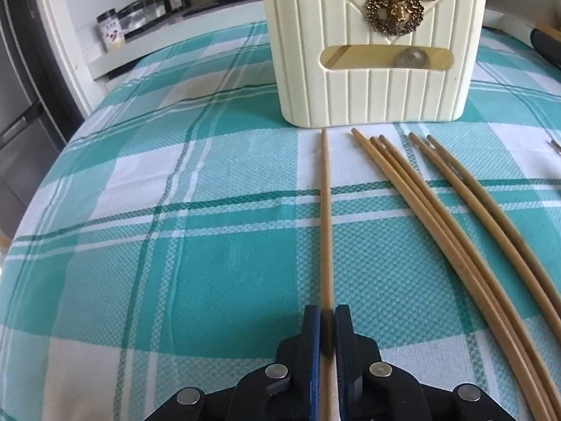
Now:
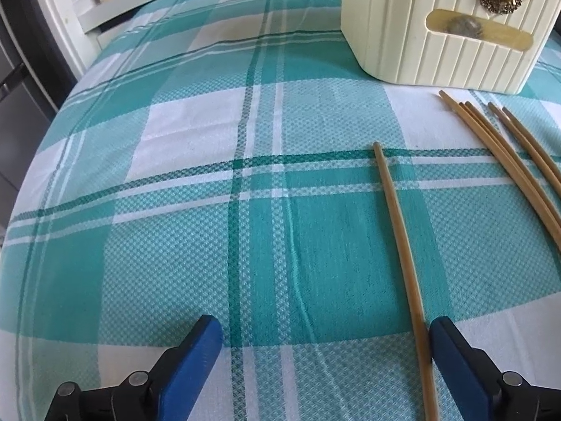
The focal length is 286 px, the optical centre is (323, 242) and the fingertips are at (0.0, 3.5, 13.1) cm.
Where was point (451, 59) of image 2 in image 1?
[361, 94]
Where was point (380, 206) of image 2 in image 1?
[252, 245]
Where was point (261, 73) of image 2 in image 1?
[198, 130]
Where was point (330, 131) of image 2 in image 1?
[232, 180]
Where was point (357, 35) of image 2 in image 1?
[279, 85]
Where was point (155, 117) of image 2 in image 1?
[119, 168]
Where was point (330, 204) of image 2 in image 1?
[211, 243]
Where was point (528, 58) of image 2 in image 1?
[455, 77]
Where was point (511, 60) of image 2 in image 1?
[433, 83]
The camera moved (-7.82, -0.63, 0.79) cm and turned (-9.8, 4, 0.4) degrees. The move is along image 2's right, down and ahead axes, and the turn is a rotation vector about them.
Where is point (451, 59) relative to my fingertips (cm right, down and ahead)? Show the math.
In image 1: (361, 94)
Lens distortion: too large to triangulate
Estimated depth ≈ 15.9 cm
Right of the camera ≈ 9.2 cm
Down from the camera ≈ -13.1 cm
Offset = (right, down, depth) - fingertips = (9.2, -13.1, 15.9) - (0.0, 3.5, 13.1) = (9.2, -16.6, 2.8) cm
Would closing now pinch that exact spot? no
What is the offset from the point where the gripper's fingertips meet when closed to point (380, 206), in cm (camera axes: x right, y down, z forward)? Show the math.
In image 1: (252, 245)
Lens distortion: small
With the camera's turn undone = (252, 245) rotated by (9.8, -4, -0.4) degrees = (229, 196)
Disparity in x = 229 - 380 = -151 px
Pixels from centre = 229 - 323 = -94 px
Depth = (focal length × move right - pixels from centre × move ahead) / disparity = (286 × (-7.82) - (-94) × 0.79) / (-151) = (-2236.52 - (-74.26)) / (-151) = -2162.26 / (-151) = 14.3 cm
Right of the camera = (x - centre x) × depth / focal length = (380 - 323) × 14.3 / 286 = 2.9 cm
Down from the camera = (y - centre y) × depth / focal length = (206 - 242) × 14.3 / 286 = -1.8 cm
Offset = (right, down, depth) - fingertips = (2.9, -1.8, 14.3) - (0.0, 3.5, 13.1) = (2.9, -5.3, 1.2) cm
Would closing now pinch that exact spot? no
